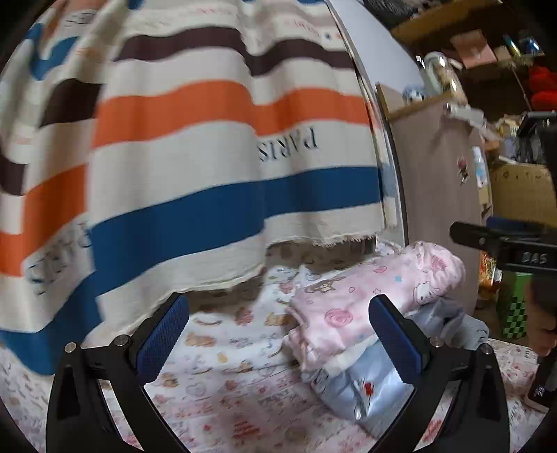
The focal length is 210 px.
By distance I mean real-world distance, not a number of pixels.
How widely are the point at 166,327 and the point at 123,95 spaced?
262 mm

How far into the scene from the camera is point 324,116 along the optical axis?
310 mm

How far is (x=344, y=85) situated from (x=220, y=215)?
34.1 centimetres

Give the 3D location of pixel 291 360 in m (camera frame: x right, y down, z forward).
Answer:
(0.025, 0.228, 0.332)

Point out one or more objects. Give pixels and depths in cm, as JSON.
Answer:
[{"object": "curtain", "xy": [209, 146], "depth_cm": 22.9}, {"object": "bed sheet", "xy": [222, 369], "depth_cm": 29.6}, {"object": "garment beneath", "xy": [366, 390], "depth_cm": 16.5}, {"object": "top folded pants", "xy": [375, 289], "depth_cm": 22.5}]

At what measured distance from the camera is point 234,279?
23.6cm

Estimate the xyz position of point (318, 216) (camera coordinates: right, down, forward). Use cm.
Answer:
(6.4, -2.4, 33.2)

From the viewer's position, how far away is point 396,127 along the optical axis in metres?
0.427

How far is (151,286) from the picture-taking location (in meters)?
0.196

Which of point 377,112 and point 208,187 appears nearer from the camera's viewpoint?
point 208,187

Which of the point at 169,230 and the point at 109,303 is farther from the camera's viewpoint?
the point at 169,230

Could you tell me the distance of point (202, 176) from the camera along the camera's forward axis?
229mm

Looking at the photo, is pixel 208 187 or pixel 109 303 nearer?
pixel 109 303

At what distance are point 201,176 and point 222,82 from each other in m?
0.138

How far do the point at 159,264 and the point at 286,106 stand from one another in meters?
0.312

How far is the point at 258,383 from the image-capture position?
11.01 inches

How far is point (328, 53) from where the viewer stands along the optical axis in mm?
319

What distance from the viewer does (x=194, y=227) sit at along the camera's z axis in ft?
0.755
